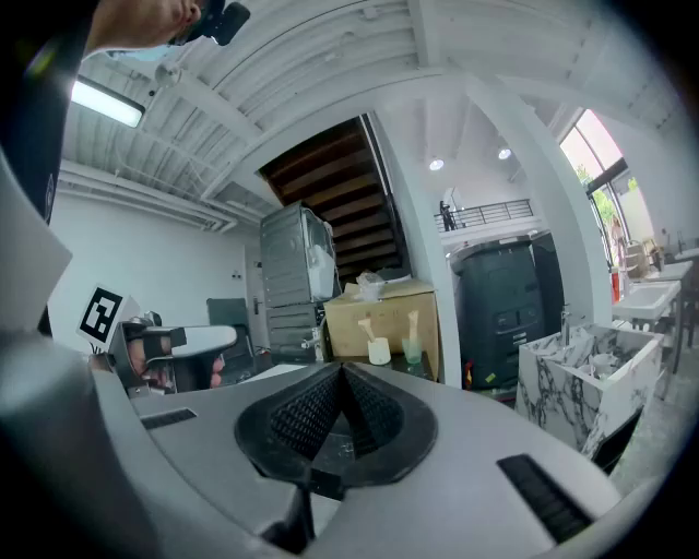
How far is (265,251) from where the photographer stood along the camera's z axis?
133.2cm

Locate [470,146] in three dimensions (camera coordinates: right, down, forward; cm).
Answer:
(360.9, -394.4, 344.7)

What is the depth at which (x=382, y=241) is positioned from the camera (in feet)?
7.66

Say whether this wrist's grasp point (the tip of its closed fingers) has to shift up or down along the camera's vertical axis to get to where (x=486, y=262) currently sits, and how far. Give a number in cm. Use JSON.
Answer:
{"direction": "up", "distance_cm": 15.5}

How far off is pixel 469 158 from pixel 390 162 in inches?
203.54

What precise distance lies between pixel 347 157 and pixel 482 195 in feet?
18.72

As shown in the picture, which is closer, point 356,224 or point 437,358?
point 437,358

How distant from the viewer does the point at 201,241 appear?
76.97 inches

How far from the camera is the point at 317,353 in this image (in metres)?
0.78

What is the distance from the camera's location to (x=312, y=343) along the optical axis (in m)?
0.72

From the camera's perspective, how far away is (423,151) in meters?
4.00

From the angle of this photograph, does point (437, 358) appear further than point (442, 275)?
No

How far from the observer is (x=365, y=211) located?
79.00 inches

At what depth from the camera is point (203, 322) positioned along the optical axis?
1776 mm

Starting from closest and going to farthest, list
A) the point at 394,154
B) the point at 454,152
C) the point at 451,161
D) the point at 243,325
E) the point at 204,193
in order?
the point at 394,154 → the point at 204,193 → the point at 243,325 → the point at 454,152 → the point at 451,161

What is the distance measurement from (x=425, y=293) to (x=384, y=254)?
73.94 inches

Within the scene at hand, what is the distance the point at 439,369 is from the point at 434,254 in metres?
0.65

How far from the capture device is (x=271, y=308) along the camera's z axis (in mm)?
1285

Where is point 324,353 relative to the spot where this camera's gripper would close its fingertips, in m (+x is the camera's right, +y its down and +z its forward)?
(-0.114, 0.323, 0.687)

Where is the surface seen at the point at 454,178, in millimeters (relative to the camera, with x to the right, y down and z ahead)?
(3638, -3461, 4572)

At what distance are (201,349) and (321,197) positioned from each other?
2.08 metres

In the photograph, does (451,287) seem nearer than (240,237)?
Yes

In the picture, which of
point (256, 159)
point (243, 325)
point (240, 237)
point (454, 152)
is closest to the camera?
point (256, 159)

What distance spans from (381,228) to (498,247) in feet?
5.29

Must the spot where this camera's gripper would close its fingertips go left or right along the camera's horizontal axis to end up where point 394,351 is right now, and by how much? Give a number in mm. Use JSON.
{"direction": "right", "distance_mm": 214}

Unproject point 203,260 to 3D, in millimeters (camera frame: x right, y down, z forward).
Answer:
(-2128, -278, 1960)

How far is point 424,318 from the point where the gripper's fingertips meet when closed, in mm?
640
